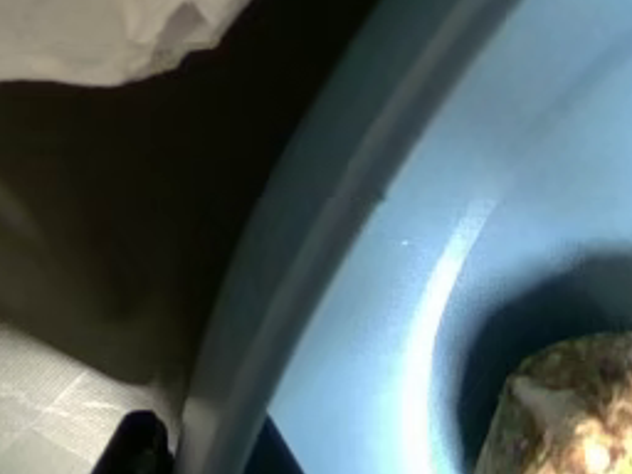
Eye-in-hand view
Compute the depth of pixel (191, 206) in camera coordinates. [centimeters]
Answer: 9.4
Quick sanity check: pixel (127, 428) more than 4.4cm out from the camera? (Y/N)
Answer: Y
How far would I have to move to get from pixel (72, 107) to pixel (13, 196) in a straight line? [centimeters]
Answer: 1.3
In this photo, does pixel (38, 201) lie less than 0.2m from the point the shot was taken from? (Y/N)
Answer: Y
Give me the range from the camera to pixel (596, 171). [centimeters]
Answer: 10.5
